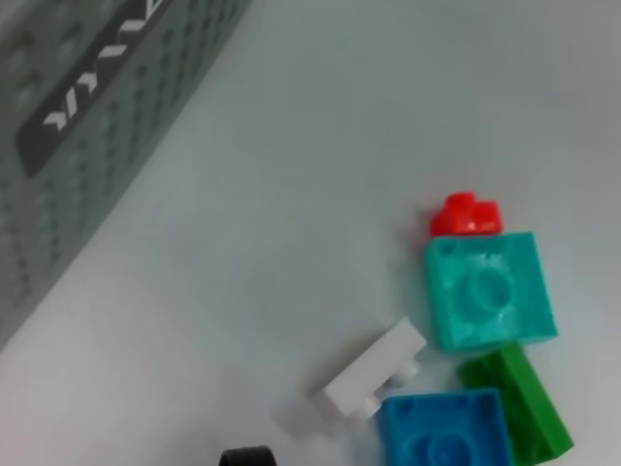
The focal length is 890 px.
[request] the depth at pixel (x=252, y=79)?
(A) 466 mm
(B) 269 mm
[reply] B
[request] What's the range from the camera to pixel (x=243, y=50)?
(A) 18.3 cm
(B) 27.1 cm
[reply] B
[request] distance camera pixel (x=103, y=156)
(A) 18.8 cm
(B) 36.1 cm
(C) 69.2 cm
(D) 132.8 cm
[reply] A
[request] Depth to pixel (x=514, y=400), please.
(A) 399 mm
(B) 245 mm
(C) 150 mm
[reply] B
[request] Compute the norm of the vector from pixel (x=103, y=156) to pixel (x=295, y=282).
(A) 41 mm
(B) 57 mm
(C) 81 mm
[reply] C
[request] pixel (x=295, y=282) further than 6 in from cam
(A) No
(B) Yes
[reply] B
